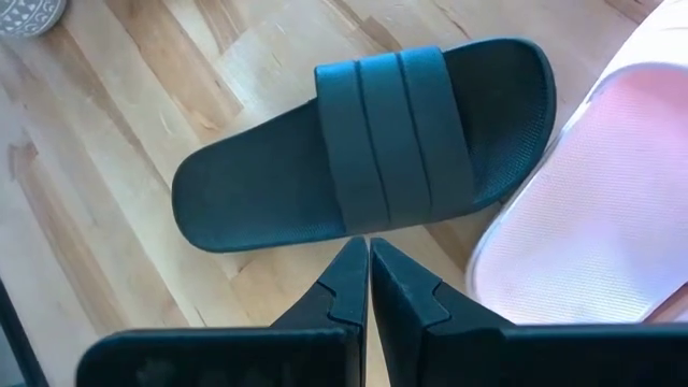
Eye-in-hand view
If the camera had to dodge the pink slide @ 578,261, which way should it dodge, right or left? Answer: Left.
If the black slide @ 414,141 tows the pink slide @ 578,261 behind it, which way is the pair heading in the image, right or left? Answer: Left.
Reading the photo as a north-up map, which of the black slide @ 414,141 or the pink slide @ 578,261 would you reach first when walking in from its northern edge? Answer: The black slide.
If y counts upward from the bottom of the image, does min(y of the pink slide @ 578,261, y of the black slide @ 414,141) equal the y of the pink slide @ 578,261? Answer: Yes.
